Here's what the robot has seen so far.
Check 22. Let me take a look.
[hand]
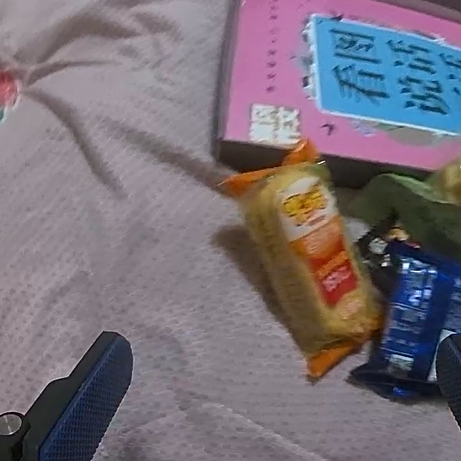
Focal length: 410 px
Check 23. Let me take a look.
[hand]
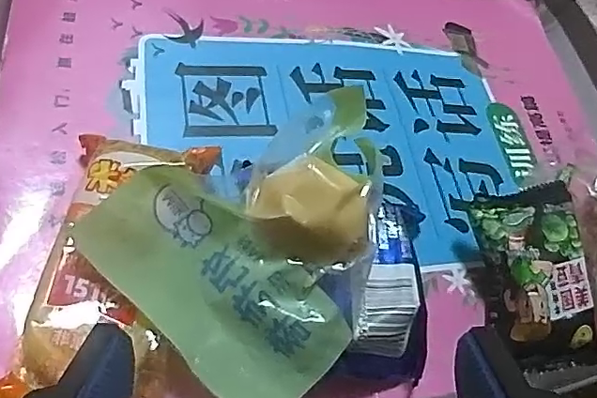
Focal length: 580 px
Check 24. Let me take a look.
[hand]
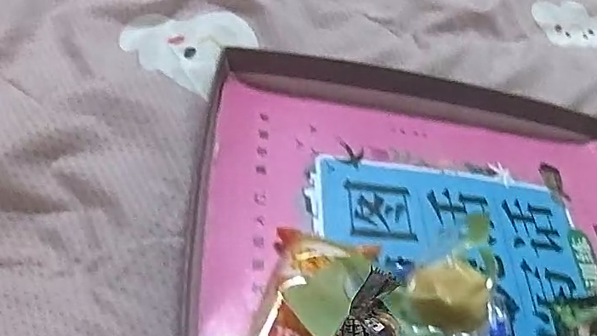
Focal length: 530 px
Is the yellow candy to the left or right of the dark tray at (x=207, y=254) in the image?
right

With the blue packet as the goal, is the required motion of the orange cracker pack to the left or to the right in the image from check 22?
right

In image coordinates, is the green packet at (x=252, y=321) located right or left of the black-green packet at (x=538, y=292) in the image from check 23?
left

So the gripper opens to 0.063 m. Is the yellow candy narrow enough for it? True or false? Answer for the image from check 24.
true

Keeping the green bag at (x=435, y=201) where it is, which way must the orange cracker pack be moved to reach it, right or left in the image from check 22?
right

